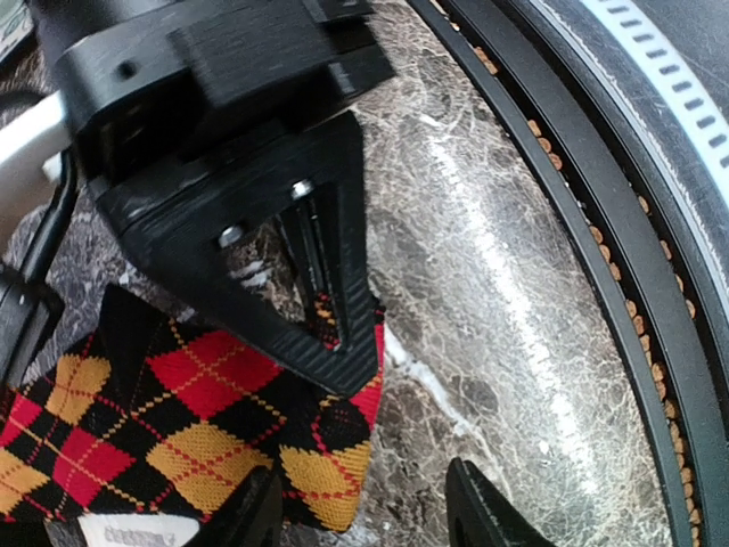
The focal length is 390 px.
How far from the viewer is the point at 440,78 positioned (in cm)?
15.2

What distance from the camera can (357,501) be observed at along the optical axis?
11.2 centimetres

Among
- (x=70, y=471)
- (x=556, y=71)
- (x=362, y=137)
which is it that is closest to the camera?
(x=362, y=137)

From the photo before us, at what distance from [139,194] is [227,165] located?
0.064 ft

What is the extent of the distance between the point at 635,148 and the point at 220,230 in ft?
0.545

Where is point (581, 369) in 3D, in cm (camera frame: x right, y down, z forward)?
(8.3, 3.5, 12.3)

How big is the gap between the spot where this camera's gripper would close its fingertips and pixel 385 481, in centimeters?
4.0

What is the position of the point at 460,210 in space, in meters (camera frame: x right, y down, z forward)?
(0.039, -0.024, 0.140)

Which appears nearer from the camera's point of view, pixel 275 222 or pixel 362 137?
pixel 362 137

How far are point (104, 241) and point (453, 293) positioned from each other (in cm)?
15.9

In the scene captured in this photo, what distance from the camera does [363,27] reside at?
7.3 cm

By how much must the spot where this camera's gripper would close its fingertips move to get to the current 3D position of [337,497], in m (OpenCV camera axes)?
(-0.008, 0.015, 0.016)

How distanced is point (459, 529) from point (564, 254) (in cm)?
10.4

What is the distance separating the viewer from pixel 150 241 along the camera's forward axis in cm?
6.9

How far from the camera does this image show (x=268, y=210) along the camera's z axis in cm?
8.4

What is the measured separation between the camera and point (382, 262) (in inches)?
5.54

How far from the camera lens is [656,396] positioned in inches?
4.57

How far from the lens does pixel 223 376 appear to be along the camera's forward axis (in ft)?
0.430

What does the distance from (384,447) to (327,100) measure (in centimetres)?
11.1

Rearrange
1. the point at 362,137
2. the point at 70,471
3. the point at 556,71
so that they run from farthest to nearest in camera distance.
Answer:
the point at 556,71
the point at 70,471
the point at 362,137

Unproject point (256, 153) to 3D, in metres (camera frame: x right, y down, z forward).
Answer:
(-0.021, -0.026, 0.081)

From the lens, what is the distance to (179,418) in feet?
0.409

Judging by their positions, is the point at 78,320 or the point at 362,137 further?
the point at 78,320

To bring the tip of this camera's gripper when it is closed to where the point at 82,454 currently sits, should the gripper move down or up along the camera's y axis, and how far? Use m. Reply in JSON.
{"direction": "down", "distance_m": 0.021}

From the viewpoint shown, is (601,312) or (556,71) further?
(556,71)

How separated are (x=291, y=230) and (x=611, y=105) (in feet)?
0.491

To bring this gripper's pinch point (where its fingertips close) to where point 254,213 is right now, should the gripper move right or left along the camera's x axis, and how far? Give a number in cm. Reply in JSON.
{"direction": "left", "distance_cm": 2.4}
